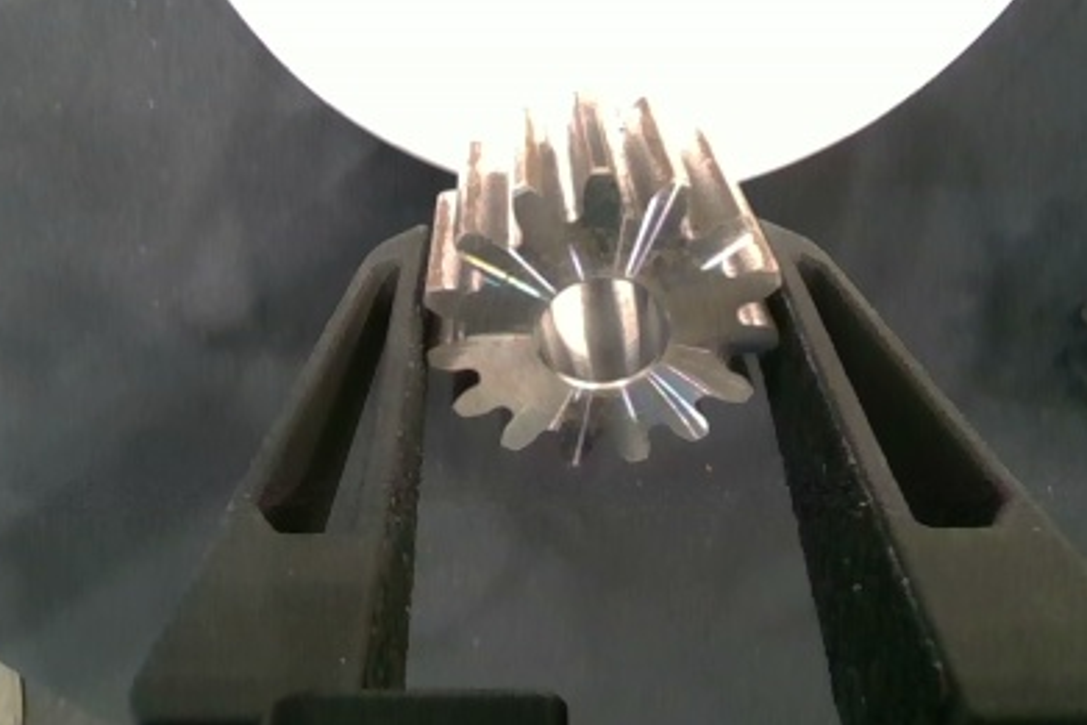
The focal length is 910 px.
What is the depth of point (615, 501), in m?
0.198
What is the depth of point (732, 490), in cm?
19.5
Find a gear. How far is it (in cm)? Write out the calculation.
Position in the image: (599, 281)
Edge pixels: (429, 272), (777, 288)
Size in pixels = sqrt((777 - 429)**2 + (288 - 272)**2) = 348 px
True size ~ 3.9 cm
Depth = focal length * true size / size in pixels = 910 * 3.9 / 348 = 10.2 cm
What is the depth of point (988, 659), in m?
0.065
